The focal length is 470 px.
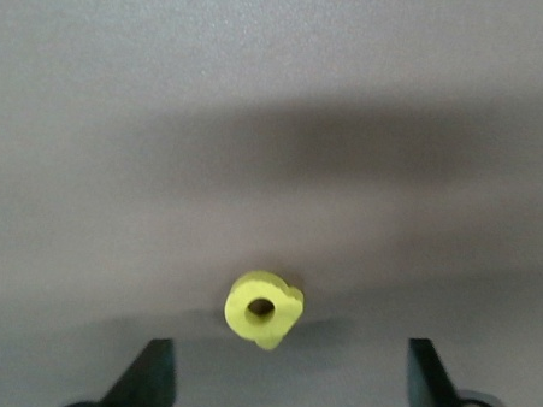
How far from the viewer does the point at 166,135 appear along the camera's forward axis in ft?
0.528

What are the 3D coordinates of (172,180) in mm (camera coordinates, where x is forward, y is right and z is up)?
(165, -34, 8)

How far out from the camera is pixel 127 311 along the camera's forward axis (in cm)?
18.3

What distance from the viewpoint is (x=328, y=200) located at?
0.163m

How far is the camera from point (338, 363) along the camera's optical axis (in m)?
0.182

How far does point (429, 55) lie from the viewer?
14.5 centimetres

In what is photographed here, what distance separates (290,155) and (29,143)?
89 mm

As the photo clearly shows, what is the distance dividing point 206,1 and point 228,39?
0.013 meters

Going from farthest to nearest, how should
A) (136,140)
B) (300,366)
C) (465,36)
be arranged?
(300,366) > (136,140) > (465,36)

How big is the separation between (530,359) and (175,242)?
14.3cm

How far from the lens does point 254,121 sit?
15.7cm

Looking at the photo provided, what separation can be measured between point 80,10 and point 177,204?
7.0 cm

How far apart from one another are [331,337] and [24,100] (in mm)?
136

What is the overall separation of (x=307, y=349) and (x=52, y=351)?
0.098 metres

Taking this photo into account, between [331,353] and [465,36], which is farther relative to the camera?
[331,353]

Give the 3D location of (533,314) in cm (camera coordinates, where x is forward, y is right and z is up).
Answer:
(16.9, 9.9, -4.2)

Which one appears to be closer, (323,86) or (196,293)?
(323,86)

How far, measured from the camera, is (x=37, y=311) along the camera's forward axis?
186 mm

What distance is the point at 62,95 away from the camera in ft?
0.525

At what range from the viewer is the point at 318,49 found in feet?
0.486

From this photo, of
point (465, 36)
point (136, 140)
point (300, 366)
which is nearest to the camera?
point (465, 36)

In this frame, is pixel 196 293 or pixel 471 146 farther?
pixel 196 293

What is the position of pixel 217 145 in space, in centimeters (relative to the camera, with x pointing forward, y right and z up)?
(16.0, -1.8, 2.0)
